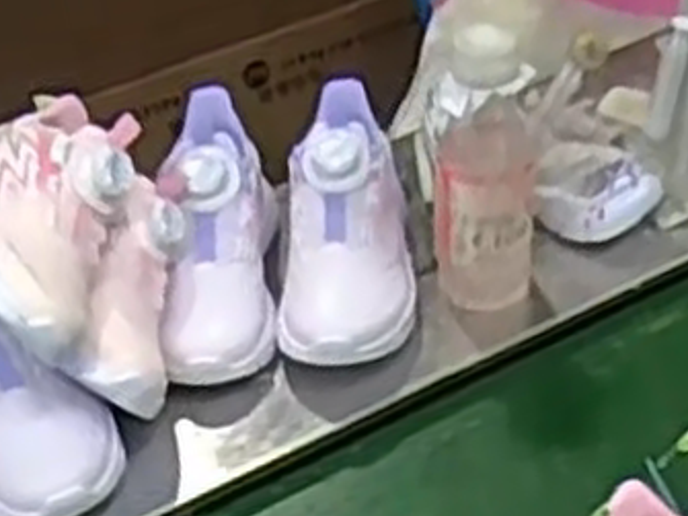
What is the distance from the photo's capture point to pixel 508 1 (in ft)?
5.172

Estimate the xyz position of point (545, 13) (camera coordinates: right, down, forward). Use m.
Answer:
(0.206, -0.250, 1.529)

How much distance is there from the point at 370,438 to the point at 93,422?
0.182 m

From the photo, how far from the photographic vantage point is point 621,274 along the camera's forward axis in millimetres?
1069

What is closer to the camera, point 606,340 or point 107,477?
point 107,477

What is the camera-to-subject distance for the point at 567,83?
106.0 cm

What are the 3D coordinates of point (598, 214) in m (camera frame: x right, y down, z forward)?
(0.179, -0.031, 1.046)

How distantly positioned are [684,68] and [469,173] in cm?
17.8

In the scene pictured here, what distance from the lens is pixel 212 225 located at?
985 millimetres

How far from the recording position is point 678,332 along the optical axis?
3.365 feet

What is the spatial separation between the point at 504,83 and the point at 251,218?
19.7 cm

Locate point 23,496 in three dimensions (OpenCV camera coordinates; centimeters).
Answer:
(-18.4, 13.8, 87.4)

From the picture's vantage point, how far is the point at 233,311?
97.3 cm

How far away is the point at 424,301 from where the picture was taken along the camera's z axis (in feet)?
3.368

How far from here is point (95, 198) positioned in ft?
2.956

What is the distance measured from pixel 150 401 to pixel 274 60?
105.3 cm

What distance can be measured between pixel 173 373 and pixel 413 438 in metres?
0.157

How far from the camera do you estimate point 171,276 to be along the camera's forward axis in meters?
0.971

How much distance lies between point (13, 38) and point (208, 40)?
252 mm
